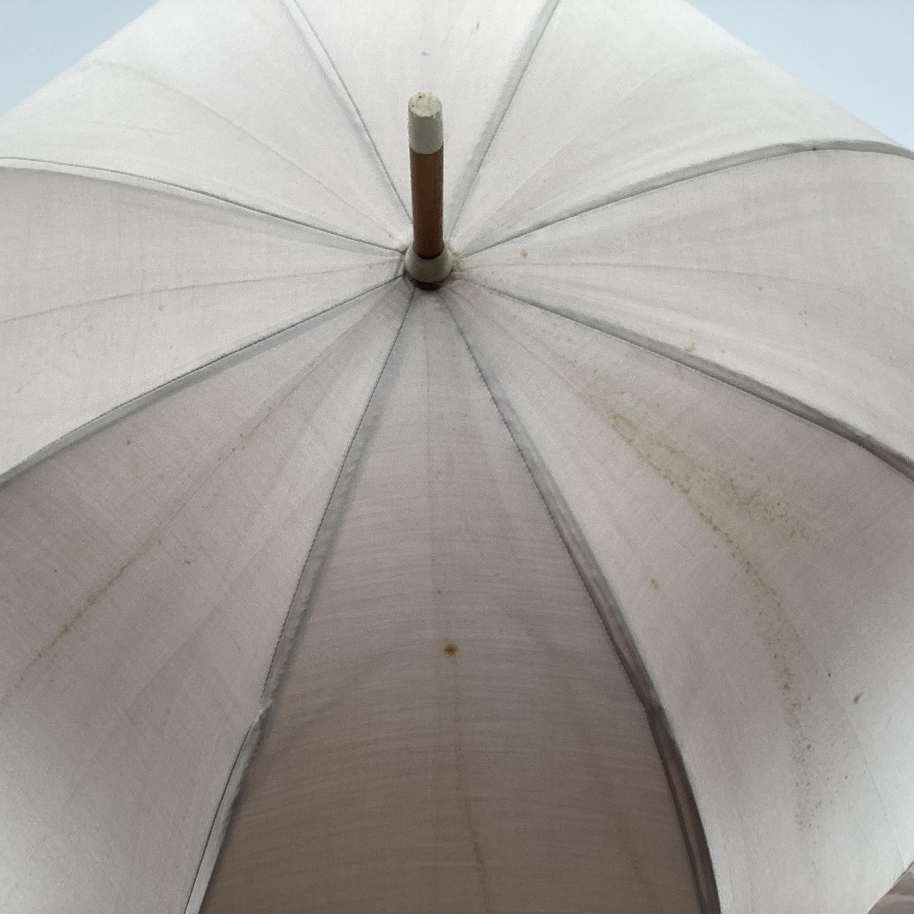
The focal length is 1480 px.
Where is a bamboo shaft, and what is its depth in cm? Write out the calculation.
Position in the image: (428, 202)
Opposite edges: (427, 154), (429, 258)
Size in pixels = √((429 − 427)² + (258 − 154)²) = 104 px
True size ≈ 4.8 cm
Distance = focal length × true size ÷ size in pixels = 1480 × 4.8 ÷ 104 = 68.3 cm
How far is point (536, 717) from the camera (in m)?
0.699
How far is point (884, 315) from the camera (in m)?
0.775
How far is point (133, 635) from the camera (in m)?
0.694
